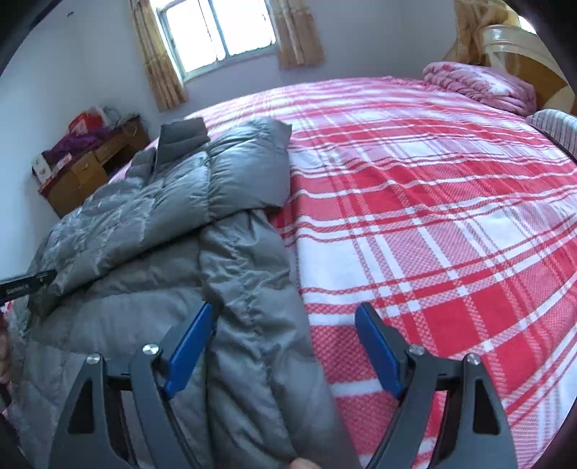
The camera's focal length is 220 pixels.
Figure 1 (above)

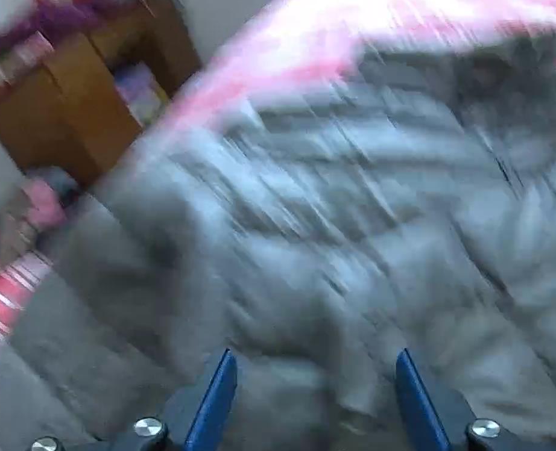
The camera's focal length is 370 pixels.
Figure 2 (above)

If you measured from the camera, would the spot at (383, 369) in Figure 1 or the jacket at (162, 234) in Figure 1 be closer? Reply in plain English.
The spot at (383, 369) in Figure 1, I think.
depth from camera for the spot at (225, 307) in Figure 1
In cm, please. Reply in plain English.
The camera is 12.7 cm from the spot at (225, 307) in Figure 1.
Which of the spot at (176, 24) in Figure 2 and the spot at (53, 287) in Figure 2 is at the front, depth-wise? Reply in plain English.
That's the spot at (53, 287) in Figure 2.
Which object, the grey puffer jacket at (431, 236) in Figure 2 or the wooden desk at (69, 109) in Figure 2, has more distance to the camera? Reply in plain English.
The wooden desk is farther.
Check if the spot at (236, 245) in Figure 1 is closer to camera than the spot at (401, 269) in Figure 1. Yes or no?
no
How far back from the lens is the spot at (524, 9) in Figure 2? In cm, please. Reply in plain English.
Depth: 52.8 cm.
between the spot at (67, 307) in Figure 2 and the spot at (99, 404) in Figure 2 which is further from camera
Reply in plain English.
The spot at (67, 307) in Figure 2 is the more distant one.
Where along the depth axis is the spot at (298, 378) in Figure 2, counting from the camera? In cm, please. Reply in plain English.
I'd say 15.6 cm.
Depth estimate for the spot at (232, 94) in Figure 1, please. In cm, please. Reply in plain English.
166.7 cm or so.
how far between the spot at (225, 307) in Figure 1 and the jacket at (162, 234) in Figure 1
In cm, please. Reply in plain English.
Roughly 10.4 cm.
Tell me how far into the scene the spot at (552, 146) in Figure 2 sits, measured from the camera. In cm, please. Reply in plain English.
Roughly 21.5 cm from the viewpoint.
